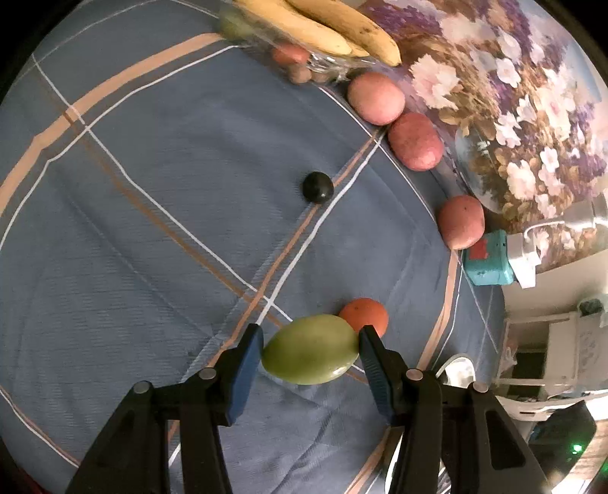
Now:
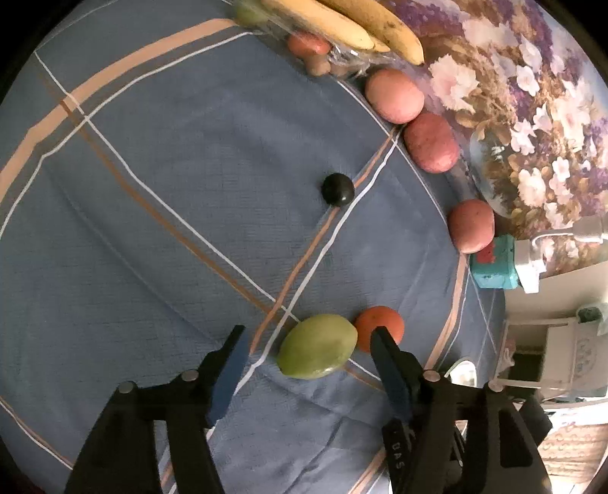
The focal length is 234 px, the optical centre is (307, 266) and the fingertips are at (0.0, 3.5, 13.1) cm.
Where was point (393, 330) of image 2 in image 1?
[377, 324]
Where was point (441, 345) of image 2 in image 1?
[435, 342]
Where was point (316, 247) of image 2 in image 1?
[297, 241]
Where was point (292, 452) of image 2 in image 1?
[279, 446]
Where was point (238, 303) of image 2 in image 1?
[220, 292]
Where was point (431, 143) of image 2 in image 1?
[414, 141]
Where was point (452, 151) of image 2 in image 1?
[435, 147]
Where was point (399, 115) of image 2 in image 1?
[381, 116]
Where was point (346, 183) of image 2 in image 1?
[324, 180]
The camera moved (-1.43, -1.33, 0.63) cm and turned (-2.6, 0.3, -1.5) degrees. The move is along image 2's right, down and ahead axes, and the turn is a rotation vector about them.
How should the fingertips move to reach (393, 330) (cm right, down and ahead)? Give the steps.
Same point in image 1: (377, 324)
Lens distortion: too large to triangulate
Depth: about 15.8 cm
Right of the camera: about 6.3 cm
Down from the camera: about 4.6 cm
From the fingertips = (right, down, depth) - fingertips = (6.3, 4.6, 15.8) - (0.0, 3.5, 13.1) = (6.3, 1.1, 2.7) cm
Between the fingers? no
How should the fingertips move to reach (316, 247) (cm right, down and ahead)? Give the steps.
Same point in image 1: (297, 241)
Lens distortion: small
Without the rotation = (297, 241) rotated by (2.6, -0.3, 1.5) degrees = (297, 230)
Disparity in x = 297 - 316 = -19 px
Pixels from centre = 297 - 307 = -10 px
Depth = (focal length * move right - pixels from centre * move ahead) / disparity = (234 * (-1.43) - (-10) * 0.63) / (-19) = (-334.62 - (-6.3)) / (-19) = -328.32 / (-19) = 17.3 cm
Right of the camera = (x - centre x) * depth / focal length = (316 - 307) * 17.3 / 234 = 0.7 cm
Down from the camera = (y - centre y) * depth / focal length = (247 - 266) * 17.3 / 234 = -1.4 cm
From the fingertips = (right, down, depth) - fingertips = (0.7, -1.4, 17.3) - (0.0, 3.5, 13.1) = (0.7, -4.9, 4.2) cm
Between the fingers? no
